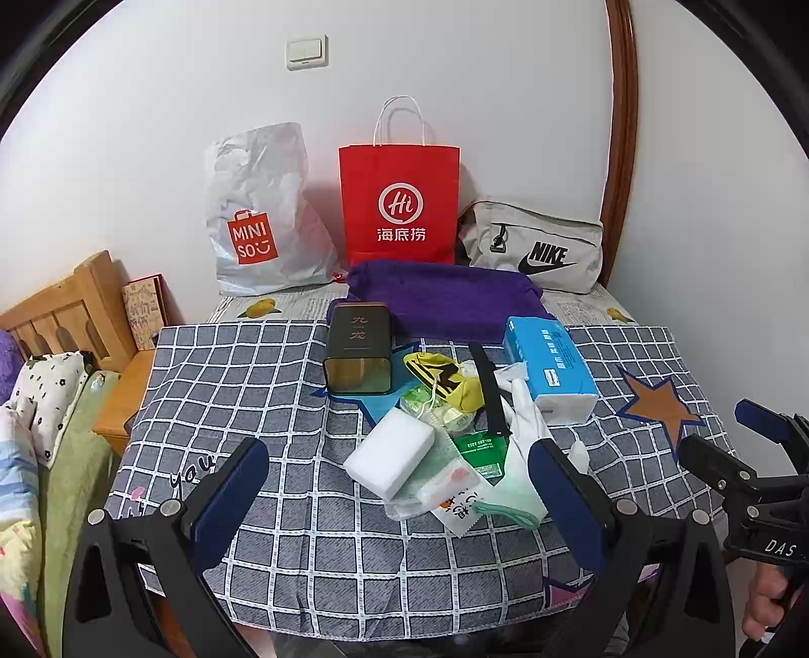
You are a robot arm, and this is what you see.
Q: The left gripper takes the white sponge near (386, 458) and the right gripper takes the white plastic bag near (271, 241), both held across their width. Which gripper is closed further, right arm or left arm?
A: left arm
Q: After mirroring the image left-to-right, is the white plastic bag near (271, 241) on the right or left side?
A: right
